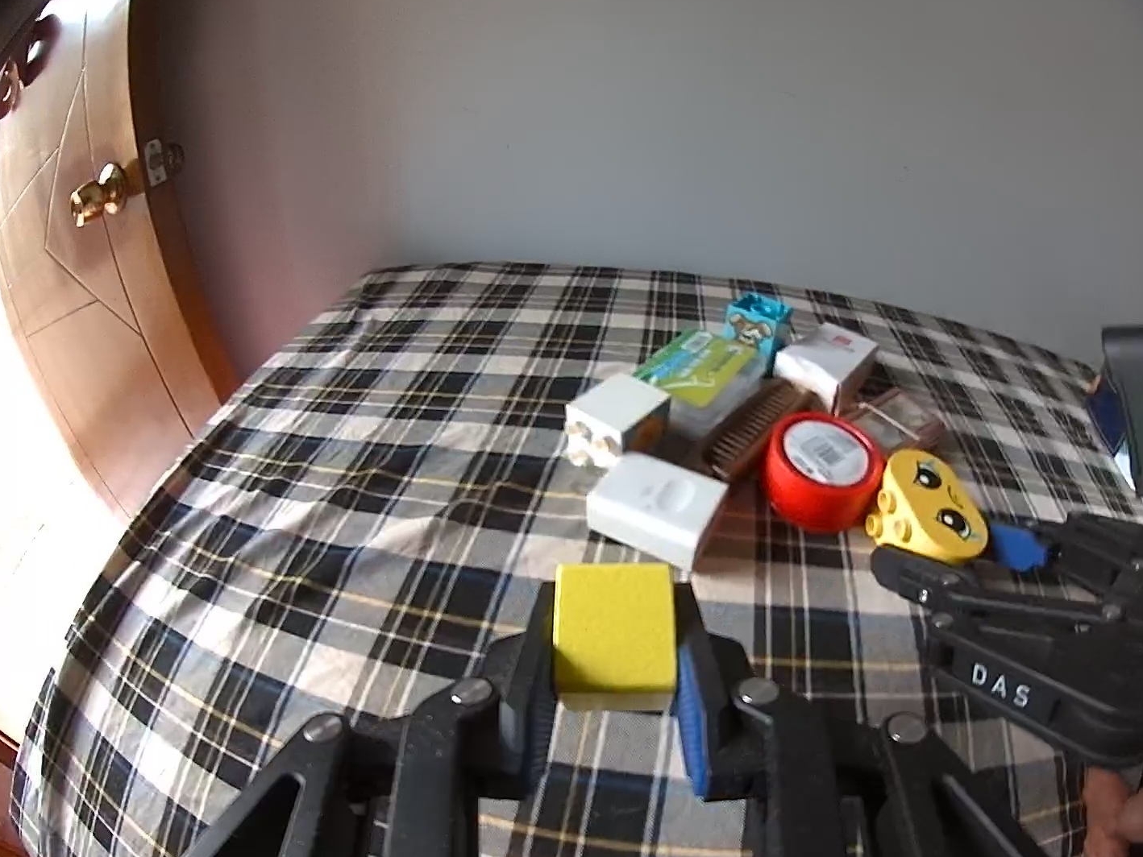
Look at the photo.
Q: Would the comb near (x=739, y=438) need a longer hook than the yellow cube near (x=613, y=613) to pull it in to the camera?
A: yes
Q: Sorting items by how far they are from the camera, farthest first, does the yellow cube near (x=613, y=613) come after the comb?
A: yes
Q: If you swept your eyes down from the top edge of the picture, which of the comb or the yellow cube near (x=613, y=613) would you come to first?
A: the comb
